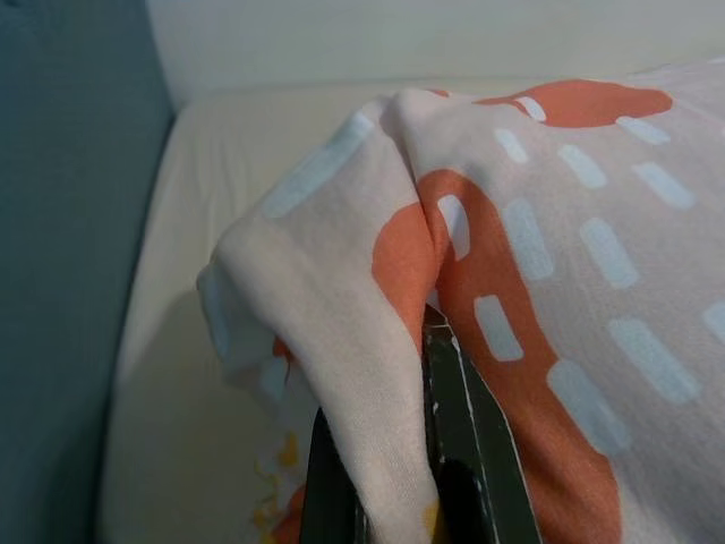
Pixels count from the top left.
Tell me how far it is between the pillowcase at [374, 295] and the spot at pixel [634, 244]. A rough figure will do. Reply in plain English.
approx 6 centimeters

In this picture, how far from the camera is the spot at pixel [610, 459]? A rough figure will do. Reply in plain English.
8 centimeters or so.

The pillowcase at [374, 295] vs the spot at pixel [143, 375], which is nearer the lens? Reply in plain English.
Closer: the pillowcase at [374, 295]

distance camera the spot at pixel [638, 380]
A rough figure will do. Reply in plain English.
It's 9 centimeters away.

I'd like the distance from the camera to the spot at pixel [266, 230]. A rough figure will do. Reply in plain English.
Looks like 11 centimeters.

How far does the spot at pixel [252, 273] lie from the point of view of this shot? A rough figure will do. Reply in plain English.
I'd estimate 9 centimeters.

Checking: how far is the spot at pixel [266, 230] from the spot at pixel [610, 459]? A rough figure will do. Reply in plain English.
It comes to 8 centimeters.

